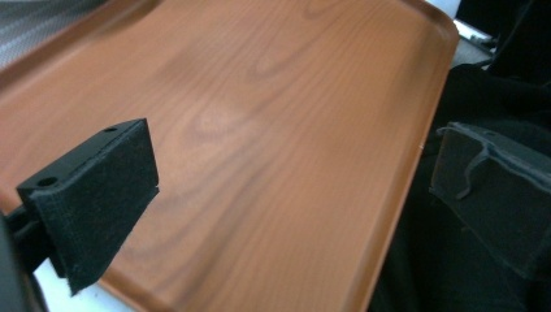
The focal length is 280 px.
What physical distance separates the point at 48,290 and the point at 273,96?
17.9cm

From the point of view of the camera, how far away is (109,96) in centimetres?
19.0

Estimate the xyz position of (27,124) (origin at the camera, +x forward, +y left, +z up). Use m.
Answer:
(0.171, 0.151, 0.019)

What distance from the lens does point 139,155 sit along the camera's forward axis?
0.264 feet

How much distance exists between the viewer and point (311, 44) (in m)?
0.254

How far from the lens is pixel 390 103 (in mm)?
246

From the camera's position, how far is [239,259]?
0.544 ft

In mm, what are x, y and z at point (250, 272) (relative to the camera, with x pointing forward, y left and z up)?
(164, 14, -68)

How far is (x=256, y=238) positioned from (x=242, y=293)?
3.1 centimetres

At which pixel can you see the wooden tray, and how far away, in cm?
[273, 150], 20.1 cm

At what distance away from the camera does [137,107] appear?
0.629ft

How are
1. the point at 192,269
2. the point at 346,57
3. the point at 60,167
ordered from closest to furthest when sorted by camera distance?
the point at 60,167 < the point at 192,269 < the point at 346,57

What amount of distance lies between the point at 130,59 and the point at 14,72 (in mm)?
68

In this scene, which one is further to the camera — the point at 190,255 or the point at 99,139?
the point at 190,255

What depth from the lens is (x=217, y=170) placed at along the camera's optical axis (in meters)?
0.185

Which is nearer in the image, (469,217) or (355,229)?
(469,217)

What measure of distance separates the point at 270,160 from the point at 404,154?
4.36 inches

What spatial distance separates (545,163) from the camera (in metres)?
0.063
